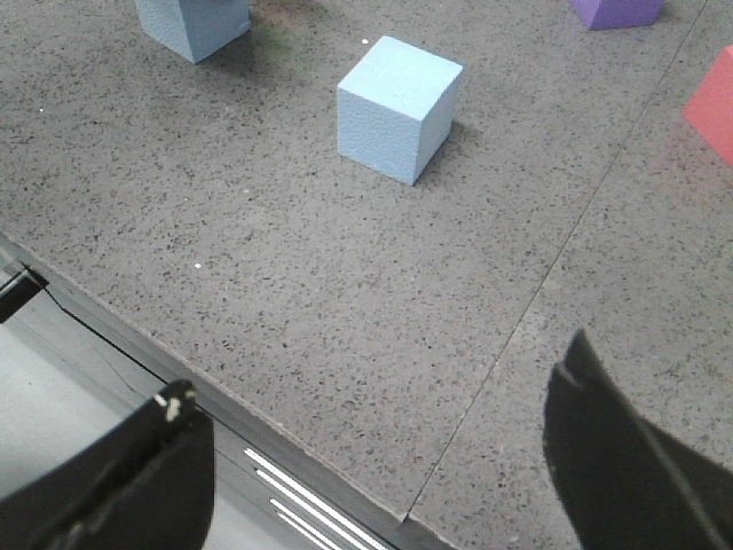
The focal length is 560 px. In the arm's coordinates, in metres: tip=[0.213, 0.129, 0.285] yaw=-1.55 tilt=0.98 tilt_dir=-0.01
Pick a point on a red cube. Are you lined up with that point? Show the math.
Red cube: pixel (708, 111)
Spot straight below the gripper: below the picture
Gap right in the picture ≈ 0.250 m
Gap up in the picture ≈ 0.281 m
Picture right, in the arm's axes = (cos(yaw), sin(yaw)) = (cos(-1.55), sin(-1.55)) = (0.021, -1.000)
Picture up, in the arm's axes = (-sin(yaw), cos(yaw)) = (1.000, 0.021)
Move = gap right * picture right + gap up * picture up = 0.250 * (0.021, -1.000) + 0.281 * (1.000, 0.021) = (0.286, -0.244) m
Target = tip + move = (0.213, 0.129) + (0.286, -0.244) = (0.499, -0.115) m
Length of the move = sqrt(0.286^2 + (-0.244)^2) = 0.376 m
Lined up (within 0.02 m)? 0.376 >= 0.02, so no
